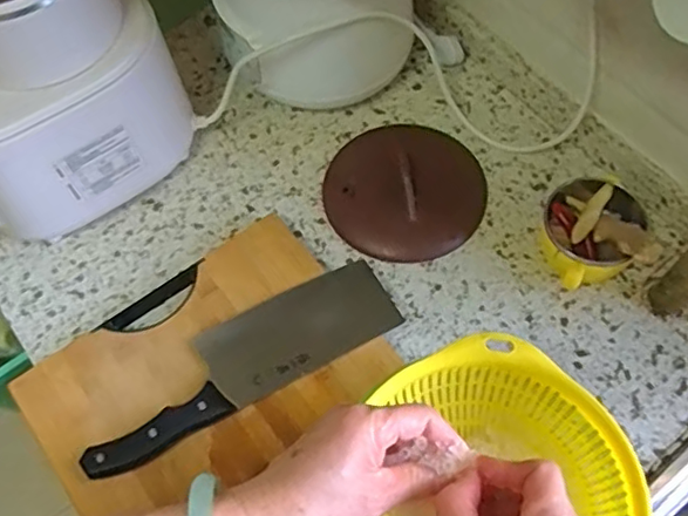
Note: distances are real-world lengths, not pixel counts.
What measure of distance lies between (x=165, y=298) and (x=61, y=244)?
0.137 metres

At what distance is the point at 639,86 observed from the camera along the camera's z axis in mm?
629

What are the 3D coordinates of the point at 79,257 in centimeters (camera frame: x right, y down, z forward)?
(-27.2, 0.0, 69.5)

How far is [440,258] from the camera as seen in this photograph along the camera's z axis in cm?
67.0

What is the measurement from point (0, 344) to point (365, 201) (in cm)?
40.3

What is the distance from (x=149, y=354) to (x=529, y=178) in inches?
16.72

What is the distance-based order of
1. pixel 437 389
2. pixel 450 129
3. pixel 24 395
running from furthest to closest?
pixel 450 129
pixel 24 395
pixel 437 389

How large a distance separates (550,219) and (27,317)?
522 millimetres

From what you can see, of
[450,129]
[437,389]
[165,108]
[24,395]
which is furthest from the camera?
[450,129]

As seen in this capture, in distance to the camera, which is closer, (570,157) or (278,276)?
(278,276)

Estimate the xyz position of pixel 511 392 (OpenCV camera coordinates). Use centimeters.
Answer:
(13.4, 10.7, 52.6)

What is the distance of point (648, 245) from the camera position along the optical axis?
573mm

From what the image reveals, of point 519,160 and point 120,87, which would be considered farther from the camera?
point 519,160

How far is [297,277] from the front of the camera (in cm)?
64.4

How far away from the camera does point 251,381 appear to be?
0.584 metres

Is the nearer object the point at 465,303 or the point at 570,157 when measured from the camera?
the point at 465,303

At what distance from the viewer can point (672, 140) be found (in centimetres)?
63.5

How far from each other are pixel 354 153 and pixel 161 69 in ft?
0.697

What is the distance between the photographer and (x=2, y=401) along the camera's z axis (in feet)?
2.246

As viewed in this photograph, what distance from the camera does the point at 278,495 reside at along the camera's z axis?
344mm

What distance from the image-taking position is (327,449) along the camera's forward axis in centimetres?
35.4

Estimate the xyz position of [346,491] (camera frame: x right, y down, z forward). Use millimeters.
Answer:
(1, 122, 344)
